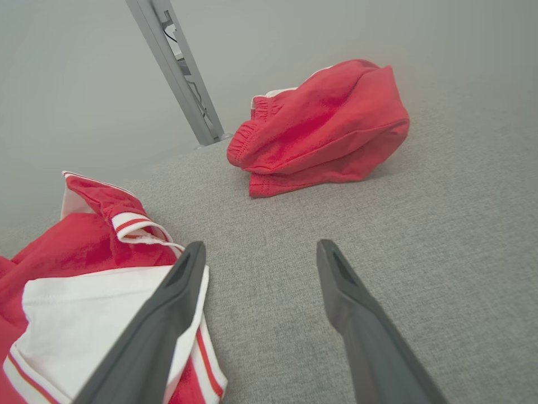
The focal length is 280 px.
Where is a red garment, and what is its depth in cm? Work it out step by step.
Location: (323, 129)
Endpoints: (233, 164), (401, 102)
Span in the image = √((401 − 233)² + (164 − 102)²) = 179 px
True span ≈ 13.1 cm
Depth = focal length × true span ÷ span in the image = 280 × 13.1 ÷ 179 = 20.5 cm
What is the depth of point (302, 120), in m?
0.221
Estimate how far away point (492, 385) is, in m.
0.112
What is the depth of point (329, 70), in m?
0.236
